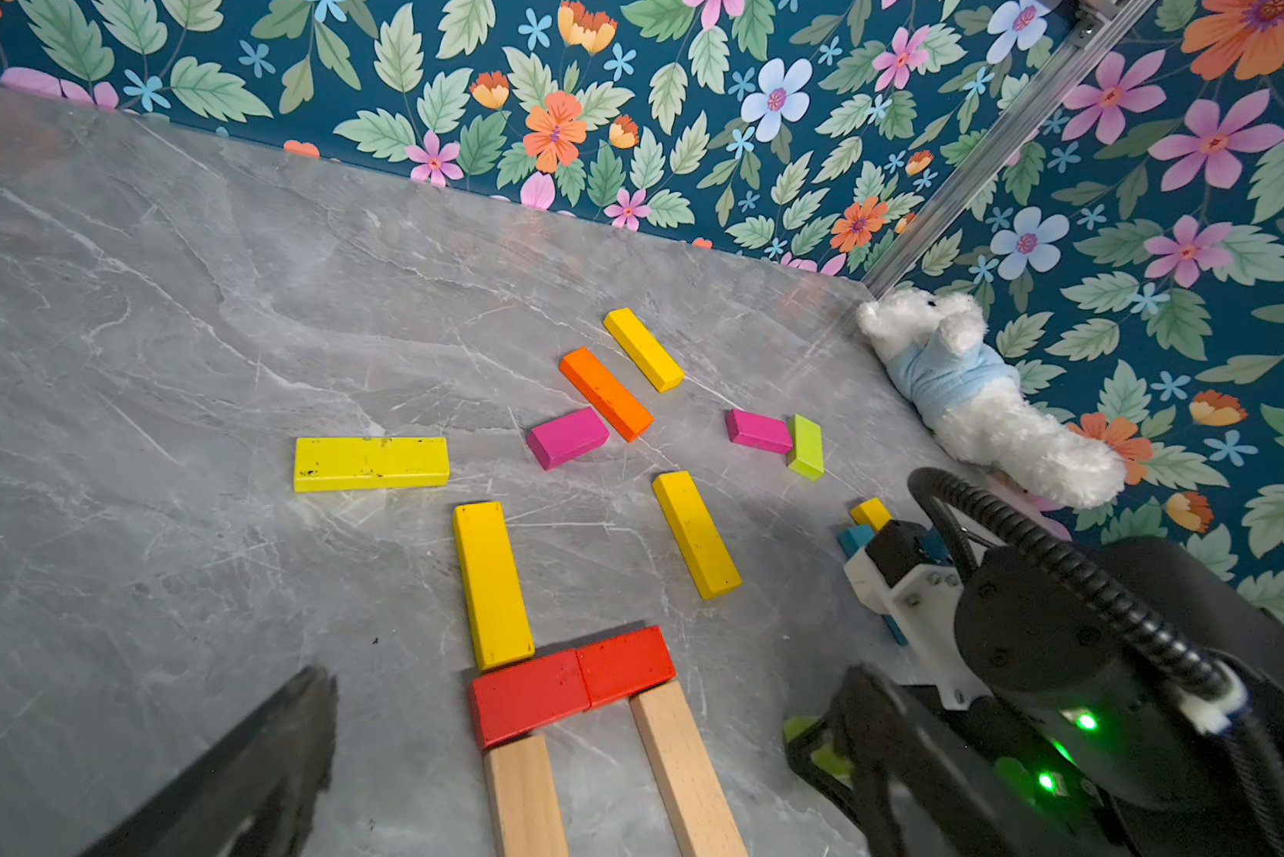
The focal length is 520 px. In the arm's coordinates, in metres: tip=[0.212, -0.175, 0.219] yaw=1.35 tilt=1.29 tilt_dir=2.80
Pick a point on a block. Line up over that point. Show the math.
Block: pixel (682, 504)
Where the gripper would land: (423, 848)
Error right in the image: about 0.144 m
Error up in the image: about 0.193 m
Image right, in the arm's axes = (cos(yaw), sin(yaw)) = (cos(1.35), sin(1.35)) = (0.219, 0.976)
Image up, in the arm's axes = (-sin(yaw), cos(yaw)) = (-0.976, 0.219)
Move = error right * image right + error up * image up = 0.144 * (0.219, 0.976) + 0.193 * (-0.976, 0.219) = (-0.157, 0.183) m
Target = tip + move = (0.212, -0.175) + (-0.157, 0.183) = (0.055, 0.008) m
Distance to move = sqrt((-0.157)^2 + 0.183^2) = 0.241 m
Lined up before the move (within 0.02 m)? 0.241 >= 0.02, so no
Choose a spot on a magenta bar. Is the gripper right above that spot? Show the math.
Magenta bar: pixel (569, 437)
Where the gripper would land: (423, 848)
Error right in the image: about 0.052 m
Error up in the image: about 0.228 m
Image right, in the arm's axes = (cos(yaw), sin(yaw)) = (cos(1.35), sin(1.35)) = (0.219, 0.976)
Image up, in the arm's axes = (-sin(yaw), cos(yaw)) = (-0.976, 0.219)
Move = error right * image right + error up * image up = 0.052 * (0.219, 0.976) + 0.228 * (-0.976, 0.219) = (-0.211, 0.101) m
Target = tip + move = (0.212, -0.175) + (-0.211, 0.101) = (0.001, -0.074) m
Distance to move = sqrt((-0.211)^2 + 0.101^2) = 0.234 m
Lined up (within 0.02 m)? 0.234 >= 0.02, so no
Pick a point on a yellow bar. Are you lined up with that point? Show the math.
Yellow bar: pixel (486, 559)
Where the gripper would land: (423, 848)
Error right in the image: about 0.006 m
Error up in the image: about 0.125 m
Image right, in the arm's axes = (cos(yaw), sin(yaw)) = (cos(1.35), sin(1.35)) = (0.219, 0.976)
Image up, in the arm's axes = (-sin(yaw), cos(yaw)) = (-0.976, 0.219)
Move = error right * image right + error up * image up = 0.006 * (0.219, 0.976) + 0.125 * (-0.976, 0.219) = (-0.121, 0.033) m
Target = tip + move = (0.212, -0.175) + (-0.121, 0.033) = (0.091, -0.142) m
Distance to move = sqrt((-0.121)^2 + 0.033^2) = 0.125 m
Lined up (within 0.02 m)? 0.125 >= 0.02, so no
